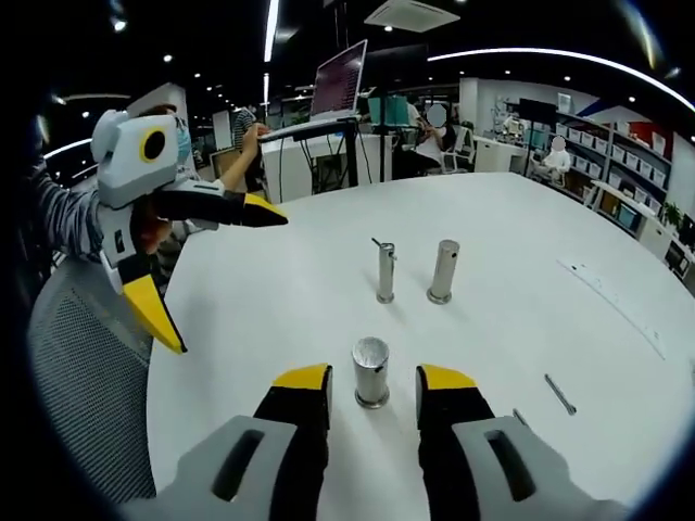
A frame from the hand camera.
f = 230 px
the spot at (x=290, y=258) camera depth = 0.30 meters
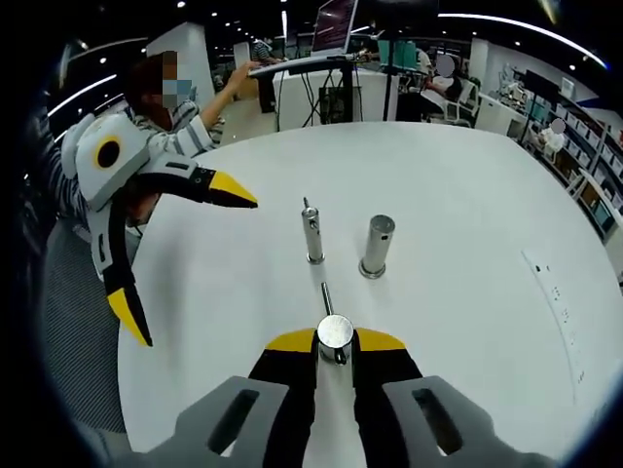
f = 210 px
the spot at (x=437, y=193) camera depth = 0.27 meters
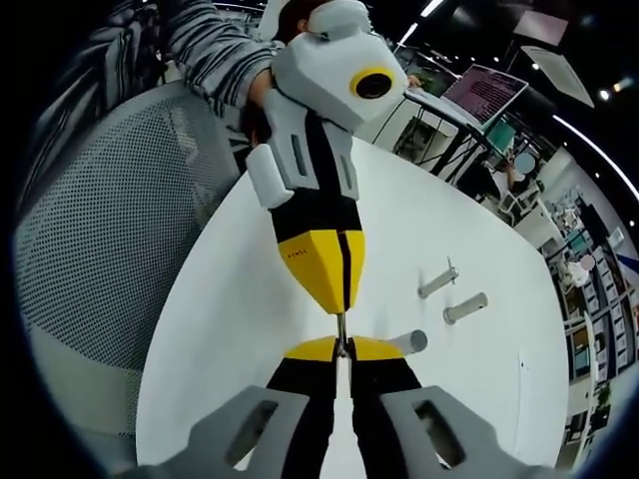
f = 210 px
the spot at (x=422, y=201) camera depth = 0.40 meters
